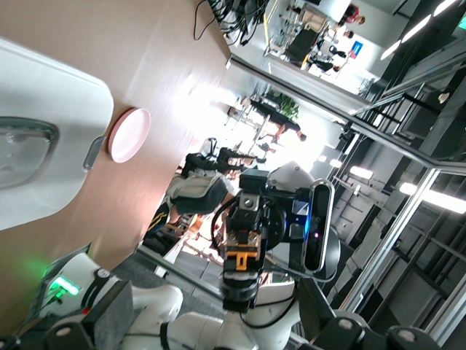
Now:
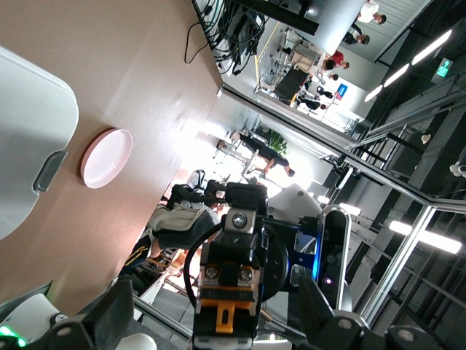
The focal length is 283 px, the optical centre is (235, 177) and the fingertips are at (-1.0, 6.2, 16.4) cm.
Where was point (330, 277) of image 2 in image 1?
[318, 232]
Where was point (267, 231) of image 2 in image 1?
[270, 202]
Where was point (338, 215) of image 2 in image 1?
[323, 188]
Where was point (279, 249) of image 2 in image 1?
[279, 214]
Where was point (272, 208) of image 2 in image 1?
[275, 180]
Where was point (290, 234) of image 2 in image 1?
[288, 202]
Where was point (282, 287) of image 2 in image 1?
[282, 240]
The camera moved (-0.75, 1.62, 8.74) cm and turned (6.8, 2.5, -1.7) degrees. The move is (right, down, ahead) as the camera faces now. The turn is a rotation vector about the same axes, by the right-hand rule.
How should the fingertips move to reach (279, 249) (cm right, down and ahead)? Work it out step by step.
Match in image 1: (279, 214)
Lens distortion: small, but there's too little parallax to triangulate reliably
Depth ≈ 27.7 cm
Right of the camera = (x - centre x) * depth / focal length = (279 - 235) * 27.7 / 283 = 4.3 cm
Down from the camera = (y - centre y) * depth / focal length = (249 - 177) * 27.7 / 283 = 7.0 cm
From the fingertips = (right, down, depth) - fingertips = (4.3, 7.0, 27.7) - (-1.0, 6.2, 16.4) = (5.3, 0.8, 11.3) cm
Between the fingers? no
